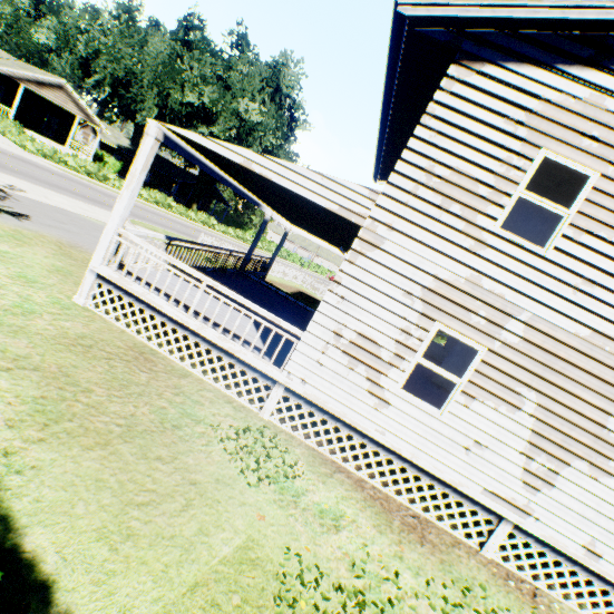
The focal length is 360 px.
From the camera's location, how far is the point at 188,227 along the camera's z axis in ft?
112

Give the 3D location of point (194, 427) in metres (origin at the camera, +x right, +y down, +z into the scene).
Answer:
(-1.94, 2.05, 6.04)

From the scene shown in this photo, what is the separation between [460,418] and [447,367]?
33.8ft

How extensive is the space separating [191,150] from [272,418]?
6929mm

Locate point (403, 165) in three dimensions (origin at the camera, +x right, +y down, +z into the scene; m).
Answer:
(1.80, -2.67, 6.76)

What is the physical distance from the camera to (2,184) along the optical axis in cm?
1399

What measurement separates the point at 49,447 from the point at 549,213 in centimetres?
1322

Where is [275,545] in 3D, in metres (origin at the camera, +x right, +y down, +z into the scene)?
(-0.42, 3.10, 4.69)

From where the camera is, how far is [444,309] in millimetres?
6881

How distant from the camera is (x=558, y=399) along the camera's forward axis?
6.73 metres

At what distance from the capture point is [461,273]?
678 centimetres

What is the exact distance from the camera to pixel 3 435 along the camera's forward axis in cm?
402

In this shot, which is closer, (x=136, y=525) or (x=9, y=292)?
(x=136, y=525)

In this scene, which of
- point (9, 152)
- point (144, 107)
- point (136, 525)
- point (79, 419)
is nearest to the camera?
point (136, 525)

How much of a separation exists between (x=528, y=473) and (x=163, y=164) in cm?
6233

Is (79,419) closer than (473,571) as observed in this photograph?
Yes

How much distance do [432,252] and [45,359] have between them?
6996 mm

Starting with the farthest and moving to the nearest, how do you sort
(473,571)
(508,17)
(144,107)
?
(144,107) → (473,571) → (508,17)

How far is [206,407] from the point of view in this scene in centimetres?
681

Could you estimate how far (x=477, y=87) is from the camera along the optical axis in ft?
21.3

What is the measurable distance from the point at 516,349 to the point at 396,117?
23.1ft

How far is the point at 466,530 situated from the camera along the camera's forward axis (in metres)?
7.25
